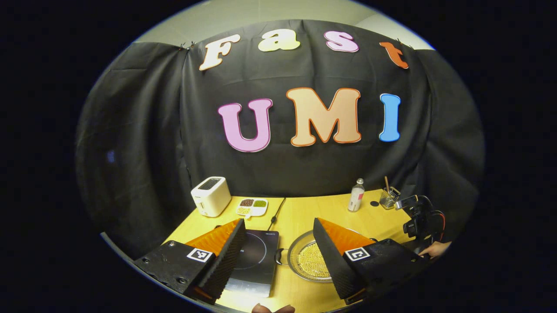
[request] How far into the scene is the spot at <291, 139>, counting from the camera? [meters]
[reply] 0.632 meters
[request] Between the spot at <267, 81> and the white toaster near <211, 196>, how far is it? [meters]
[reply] 0.659 meters
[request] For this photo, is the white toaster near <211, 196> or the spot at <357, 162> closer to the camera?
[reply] the white toaster near <211, 196>
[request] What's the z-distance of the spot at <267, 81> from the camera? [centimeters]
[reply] 56.5 centimeters
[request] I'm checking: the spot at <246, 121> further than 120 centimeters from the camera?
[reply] no
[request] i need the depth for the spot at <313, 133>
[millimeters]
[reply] 606 millimeters
